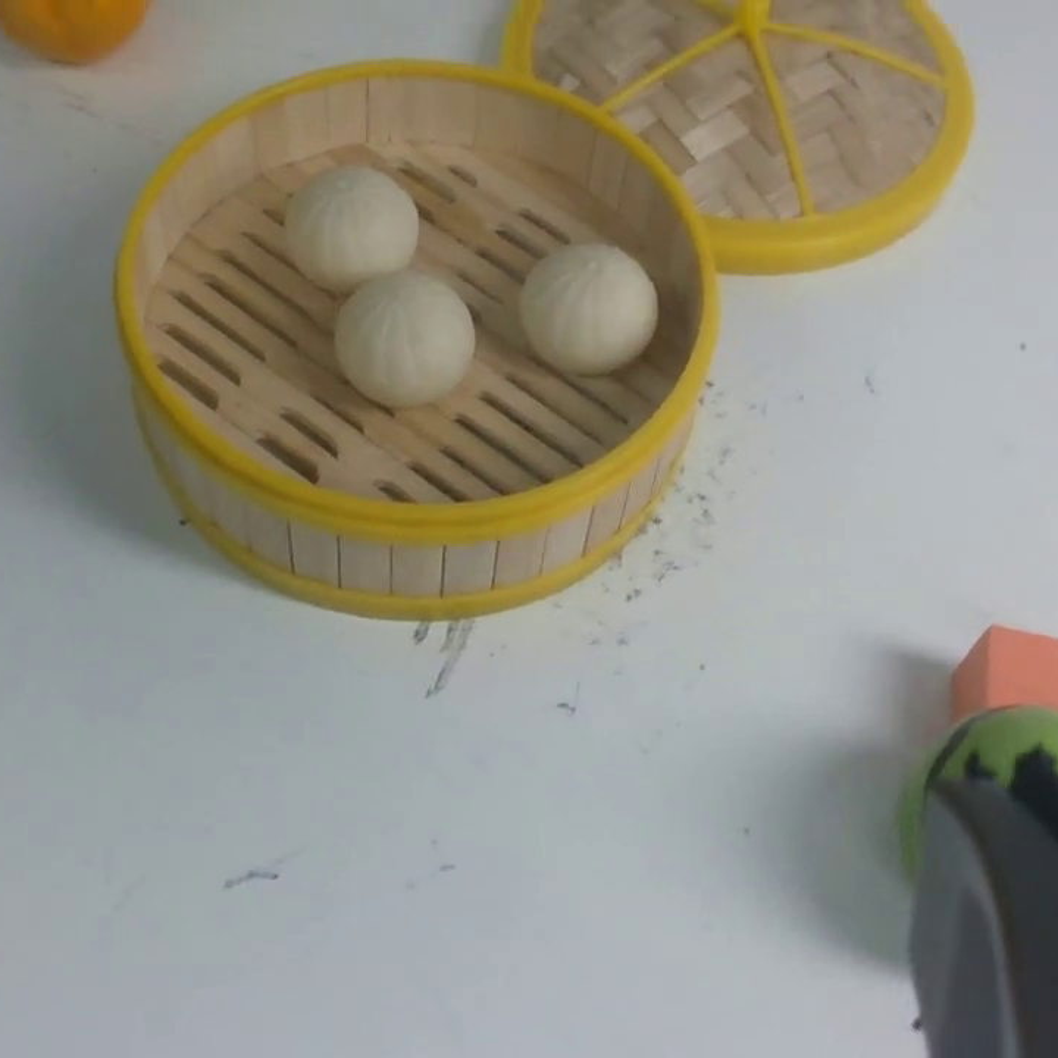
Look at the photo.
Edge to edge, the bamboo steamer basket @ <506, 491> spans 21.5 centimetres.
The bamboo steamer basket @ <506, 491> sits 49.1 centimetres from the camera.
